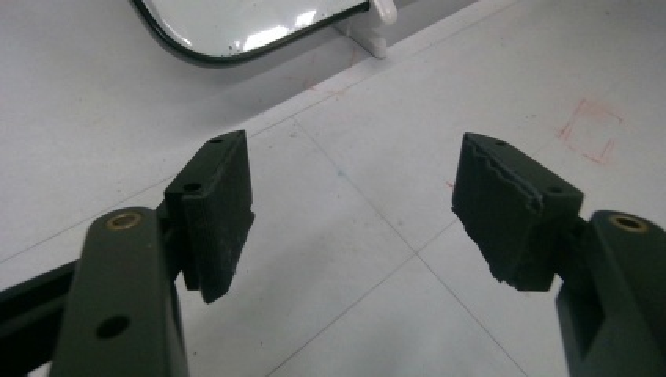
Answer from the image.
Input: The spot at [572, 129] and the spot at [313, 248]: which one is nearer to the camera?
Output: That would be the spot at [313, 248].
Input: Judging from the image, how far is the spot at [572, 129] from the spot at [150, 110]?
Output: Close to 9 inches.
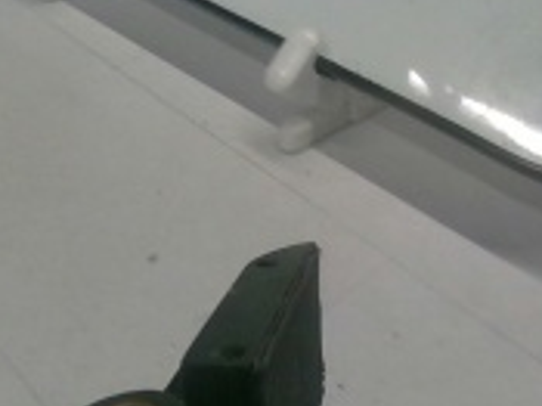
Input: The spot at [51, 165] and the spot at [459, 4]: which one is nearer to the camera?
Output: That would be the spot at [459, 4].
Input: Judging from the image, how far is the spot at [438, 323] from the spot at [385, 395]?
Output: Close to 1 inch.
